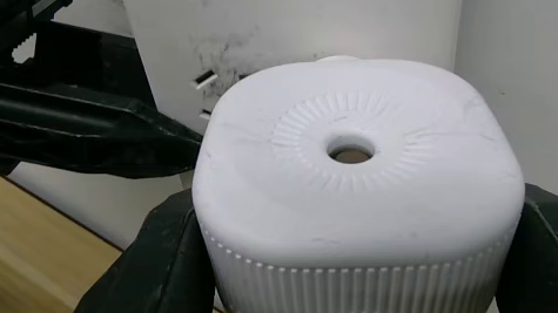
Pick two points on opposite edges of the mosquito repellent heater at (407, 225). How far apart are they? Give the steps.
Physical size ≈ 5.2 cm
Opposite edges: (215, 277), (523, 194)
Size in pixels = sqrt((523 - 215)^2 + (277 - 194)^2) = 319 px
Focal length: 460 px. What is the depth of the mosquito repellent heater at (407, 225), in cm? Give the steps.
Depth = focal length * physical size / size in pixels = 460 * 5.2 / 319 = 7.5 cm
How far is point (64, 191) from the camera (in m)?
0.400
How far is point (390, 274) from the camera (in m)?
0.067
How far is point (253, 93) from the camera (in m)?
0.094
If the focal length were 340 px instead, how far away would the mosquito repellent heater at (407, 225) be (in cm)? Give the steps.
Depth = focal length * physical size / size in pixels = 340 * 5.2 / 319 = 5.5 cm
